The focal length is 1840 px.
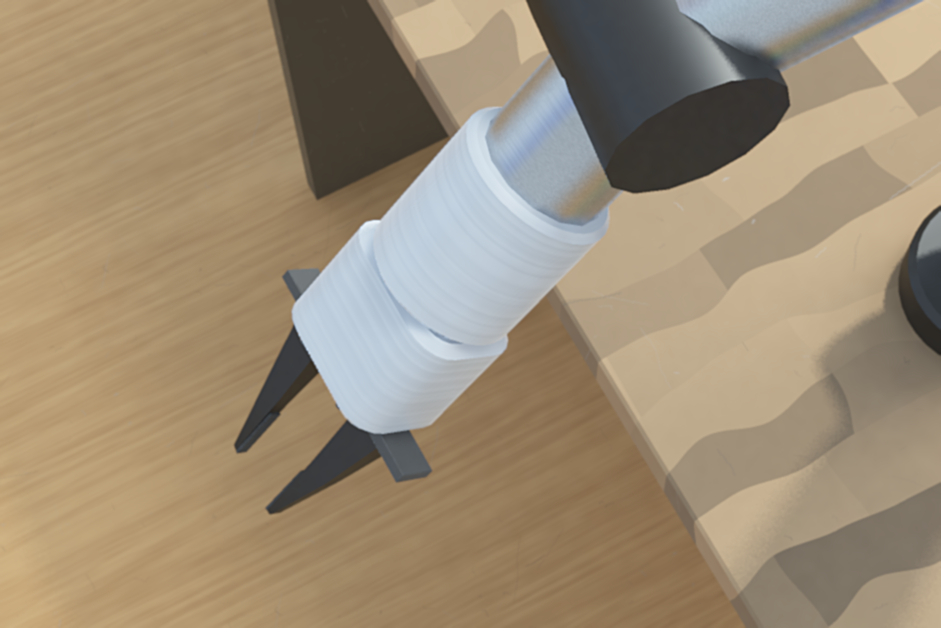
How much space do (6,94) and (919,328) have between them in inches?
41.89

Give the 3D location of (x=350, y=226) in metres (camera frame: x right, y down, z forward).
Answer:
(-0.112, -0.082, 1.718)

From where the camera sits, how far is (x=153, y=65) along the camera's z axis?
178.9 cm

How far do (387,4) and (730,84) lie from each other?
0.491 m

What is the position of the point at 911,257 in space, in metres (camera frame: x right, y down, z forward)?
(0.239, -0.031, 0.998)

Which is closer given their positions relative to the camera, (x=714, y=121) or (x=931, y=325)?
(x=714, y=121)

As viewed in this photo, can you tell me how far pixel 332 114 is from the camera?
160.4 centimetres

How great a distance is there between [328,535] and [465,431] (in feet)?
0.498

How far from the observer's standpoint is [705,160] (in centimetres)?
69.4

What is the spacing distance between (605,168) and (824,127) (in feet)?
1.414

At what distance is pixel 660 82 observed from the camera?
25.39 inches

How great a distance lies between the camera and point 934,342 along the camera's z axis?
999 mm

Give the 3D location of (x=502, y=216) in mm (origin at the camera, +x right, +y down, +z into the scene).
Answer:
(12, -37, 703)

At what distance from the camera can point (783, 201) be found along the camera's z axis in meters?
1.048

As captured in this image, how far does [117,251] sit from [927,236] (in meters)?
0.917

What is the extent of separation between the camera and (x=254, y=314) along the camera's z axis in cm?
168.5

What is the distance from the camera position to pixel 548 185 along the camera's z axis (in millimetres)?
698

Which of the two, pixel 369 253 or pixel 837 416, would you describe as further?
pixel 837 416

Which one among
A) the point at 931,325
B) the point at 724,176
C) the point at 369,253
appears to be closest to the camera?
the point at 369,253

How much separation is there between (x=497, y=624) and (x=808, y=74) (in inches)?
25.98

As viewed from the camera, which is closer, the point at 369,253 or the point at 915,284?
the point at 369,253

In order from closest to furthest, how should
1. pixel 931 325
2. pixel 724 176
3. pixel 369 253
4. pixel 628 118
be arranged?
pixel 628 118, pixel 369 253, pixel 931 325, pixel 724 176

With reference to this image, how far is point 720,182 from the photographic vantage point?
1.053 m
